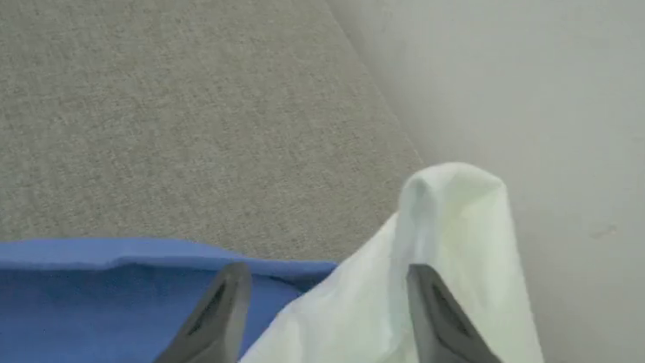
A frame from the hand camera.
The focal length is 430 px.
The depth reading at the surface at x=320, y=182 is 21.0 centimeters.
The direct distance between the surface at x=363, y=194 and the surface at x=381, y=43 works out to 19.4 centimeters.
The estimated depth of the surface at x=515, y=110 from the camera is 29.4 centimeters.
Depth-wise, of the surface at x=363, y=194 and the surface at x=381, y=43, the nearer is the surface at x=363, y=194.
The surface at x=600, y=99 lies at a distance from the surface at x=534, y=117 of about 4.2 centimeters.
